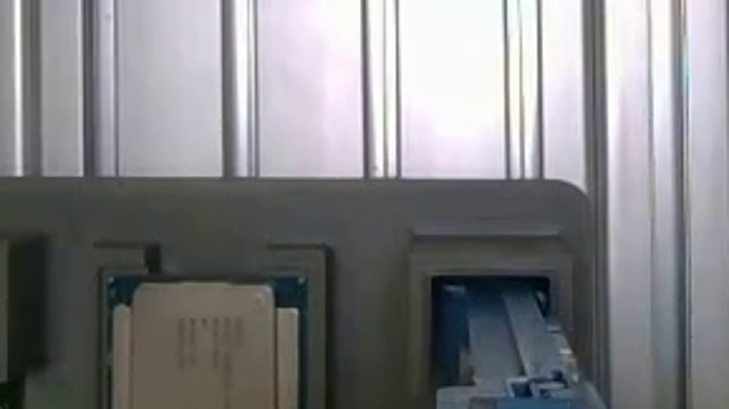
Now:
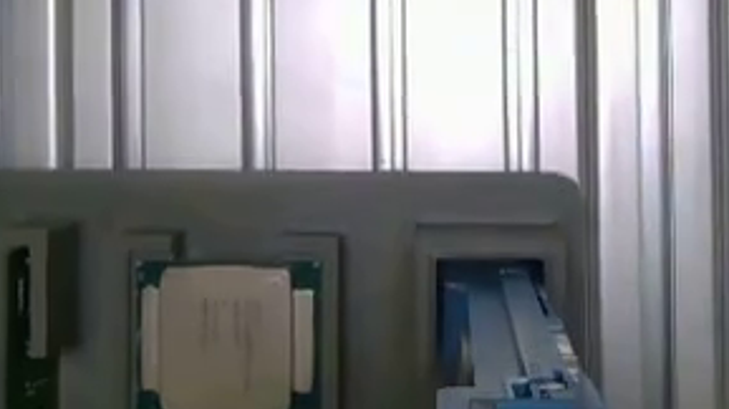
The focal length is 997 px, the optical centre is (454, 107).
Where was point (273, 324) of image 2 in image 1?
[255, 345]
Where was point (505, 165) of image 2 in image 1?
[507, 172]
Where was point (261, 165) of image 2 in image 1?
[243, 172]
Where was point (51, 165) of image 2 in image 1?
[17, 172]
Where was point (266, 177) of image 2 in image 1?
[248, 185]
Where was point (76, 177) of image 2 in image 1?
[43, 186]
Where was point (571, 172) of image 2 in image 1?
[578, 179]
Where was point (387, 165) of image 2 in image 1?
[379, 172]
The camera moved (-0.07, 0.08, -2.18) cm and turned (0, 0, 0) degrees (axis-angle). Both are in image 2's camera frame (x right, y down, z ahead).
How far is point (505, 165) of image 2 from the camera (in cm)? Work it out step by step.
In image 1: (507, 172)
Lens distortion: small
Without the rotation = (507, 172) rotated by (0, 0, 0) degrees = (507, 172)
Disparity in y = 172 - 165 = 7 px, too small to triangulate
Depth ≈ 29.6 cm
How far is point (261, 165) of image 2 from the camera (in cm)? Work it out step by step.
In image 1: (243, 172)
Lens distortion: small
Without the rotation = (243, 172) rotated by (0, 0, 0) degrees = (243, 172)
Disparity in x = 243 - 261 = -18 px
Pixels from centre = 243 - 454 = -211 px
Depth = (focal length * move right - pixels from centre * move ahead) / disparity = (997 * (-0.07) - (-211) * (-2.18)) / (-18) = (-69.79 - 459.98) / (-18) = -529.77 / (-18) = 29.4 cm
